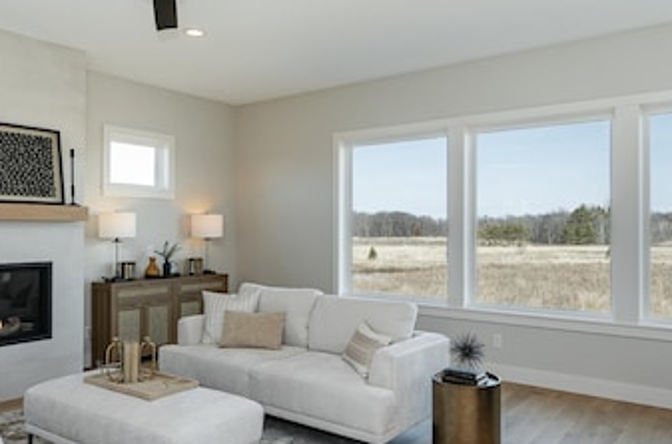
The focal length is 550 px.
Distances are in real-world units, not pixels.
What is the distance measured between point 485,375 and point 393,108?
3.22 meters

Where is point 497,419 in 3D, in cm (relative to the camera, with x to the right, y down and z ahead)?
(89, 110, 305)

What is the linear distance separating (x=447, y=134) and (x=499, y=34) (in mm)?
1102

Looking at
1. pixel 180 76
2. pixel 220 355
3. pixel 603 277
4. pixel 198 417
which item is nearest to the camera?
pixel 198 417

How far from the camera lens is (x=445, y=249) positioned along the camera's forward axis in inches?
212

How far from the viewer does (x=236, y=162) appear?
6.92 meters

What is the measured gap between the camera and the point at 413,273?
5.65 metres

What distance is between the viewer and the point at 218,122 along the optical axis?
670 centimetres

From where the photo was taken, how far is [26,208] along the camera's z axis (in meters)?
4.31

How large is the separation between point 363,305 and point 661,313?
7.79 ft

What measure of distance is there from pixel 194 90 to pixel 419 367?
4.20 metres

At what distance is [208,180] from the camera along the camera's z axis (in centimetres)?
654

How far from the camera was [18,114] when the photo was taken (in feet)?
14.5

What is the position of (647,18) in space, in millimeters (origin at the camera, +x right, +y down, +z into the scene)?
(2271, -1483, 4153)

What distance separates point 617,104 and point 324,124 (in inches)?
115

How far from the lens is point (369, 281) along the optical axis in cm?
596

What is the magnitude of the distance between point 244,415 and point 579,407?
107 inches

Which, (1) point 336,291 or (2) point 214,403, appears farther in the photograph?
(1) point 336,291

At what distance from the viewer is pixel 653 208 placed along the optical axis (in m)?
4.39

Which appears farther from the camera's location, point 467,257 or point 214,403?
point 467,257

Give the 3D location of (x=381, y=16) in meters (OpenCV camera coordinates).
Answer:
(0.33, -1.49, 4.09)

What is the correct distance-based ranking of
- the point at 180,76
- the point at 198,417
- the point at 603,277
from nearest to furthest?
the point at 198,417
the point at 603,277
the point at 180,76

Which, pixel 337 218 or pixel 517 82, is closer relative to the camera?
pixel 517 82
